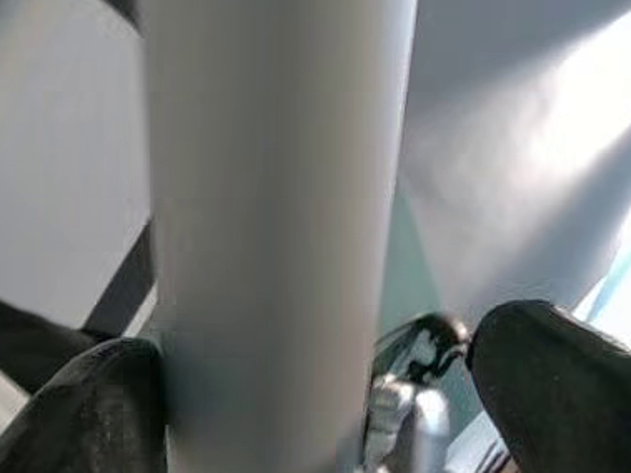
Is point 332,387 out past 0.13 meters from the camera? no
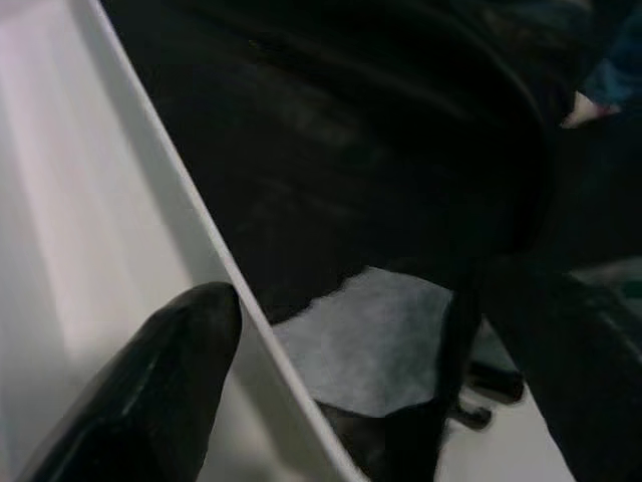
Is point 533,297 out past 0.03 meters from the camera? yes
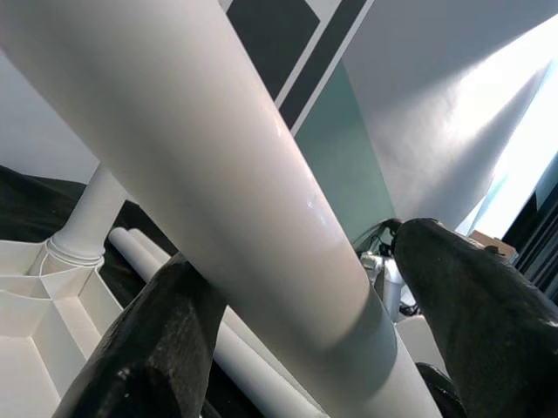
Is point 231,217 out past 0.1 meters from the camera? no
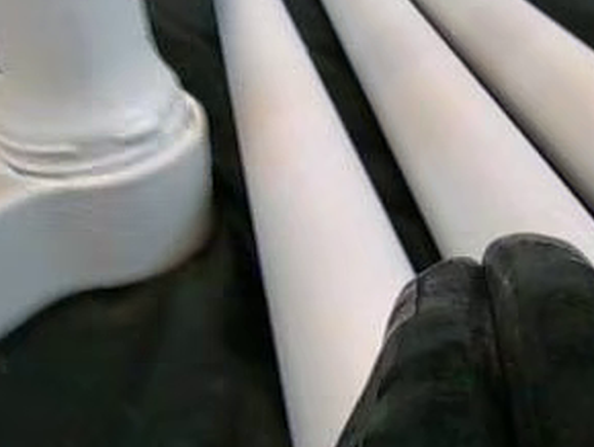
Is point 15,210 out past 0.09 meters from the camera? yes
